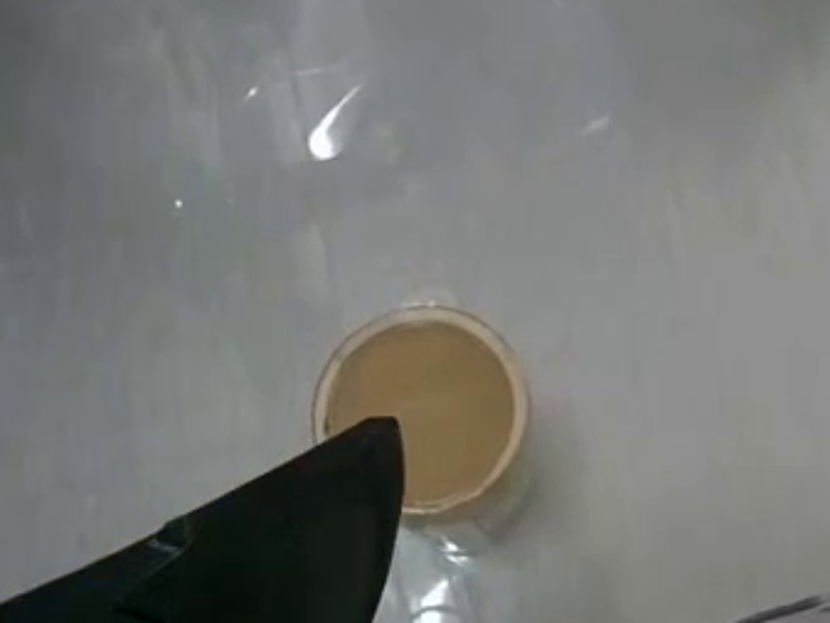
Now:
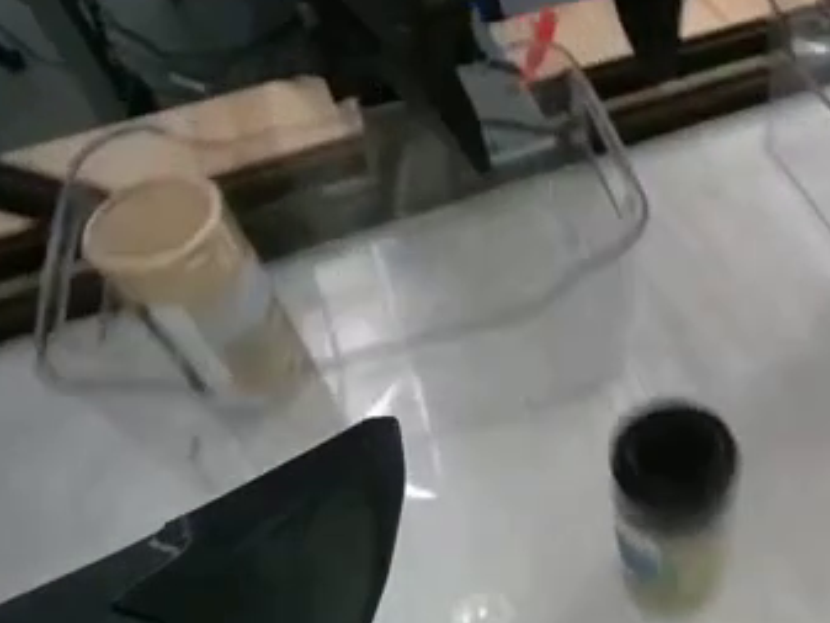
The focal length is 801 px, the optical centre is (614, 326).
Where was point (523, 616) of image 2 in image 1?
[428, 102]
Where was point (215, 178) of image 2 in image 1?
out of view
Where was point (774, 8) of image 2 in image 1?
out of view
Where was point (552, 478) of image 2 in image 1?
out of view
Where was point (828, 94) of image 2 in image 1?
out of view
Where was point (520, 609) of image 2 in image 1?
[427, 96]
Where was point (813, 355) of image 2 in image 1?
out of view
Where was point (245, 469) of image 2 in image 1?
out of view
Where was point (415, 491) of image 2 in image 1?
out of view
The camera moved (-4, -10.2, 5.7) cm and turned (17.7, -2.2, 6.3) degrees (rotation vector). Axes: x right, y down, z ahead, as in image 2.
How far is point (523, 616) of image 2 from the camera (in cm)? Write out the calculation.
Match in image 1: (428, 102)
Lens distortion: small
Corrected for the turn = (428, 102) rotated by (-17.7, 2.2, -6.3) degrees = (457, 374)
Shift in y = 374 - 616 = -242 px
Pixels from centre = 374 - 326 = 48 px
Depth = (focal length · move down - pixels from centre · move ahead) / shift = (801 · (-10.2) - 48 · 5.7) / (-242) = (-8170.2 - 273.6) / (-242) = -8443.8 / (-242) = 34.9 cm
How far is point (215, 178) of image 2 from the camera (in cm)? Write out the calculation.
Match in image 1: out of view, so can't triangulate
Estimated depth ≈ 51.6 cm
